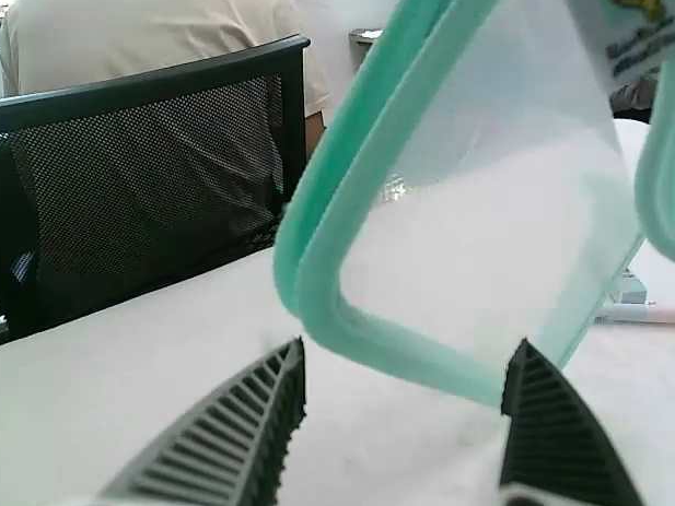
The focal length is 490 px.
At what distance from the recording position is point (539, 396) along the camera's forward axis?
105mm

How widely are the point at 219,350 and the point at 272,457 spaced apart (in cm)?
29.6

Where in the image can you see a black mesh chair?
(138, 190)

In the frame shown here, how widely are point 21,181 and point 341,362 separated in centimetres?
42.1

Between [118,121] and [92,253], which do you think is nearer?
[118,121]

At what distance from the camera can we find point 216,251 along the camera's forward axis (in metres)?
0.731

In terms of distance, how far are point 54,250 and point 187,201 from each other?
0.181 m

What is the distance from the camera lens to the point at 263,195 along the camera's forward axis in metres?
0.723

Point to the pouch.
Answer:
(476, 223)

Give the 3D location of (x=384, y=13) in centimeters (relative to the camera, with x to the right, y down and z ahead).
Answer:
(21.9, -111.6, 232.0)

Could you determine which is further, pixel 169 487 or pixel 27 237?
pixel 27 237

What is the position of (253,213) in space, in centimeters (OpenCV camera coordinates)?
(-12.6, -5.9, 73.7)

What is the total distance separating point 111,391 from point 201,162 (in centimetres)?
33.6

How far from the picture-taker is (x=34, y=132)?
0.494 metres

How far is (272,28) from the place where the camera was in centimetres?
79.9

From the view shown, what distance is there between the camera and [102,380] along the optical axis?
376mm

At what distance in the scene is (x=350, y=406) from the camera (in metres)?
0.314

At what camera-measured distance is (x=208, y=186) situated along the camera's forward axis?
65.1cm

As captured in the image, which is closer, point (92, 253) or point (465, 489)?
point (465, 489)
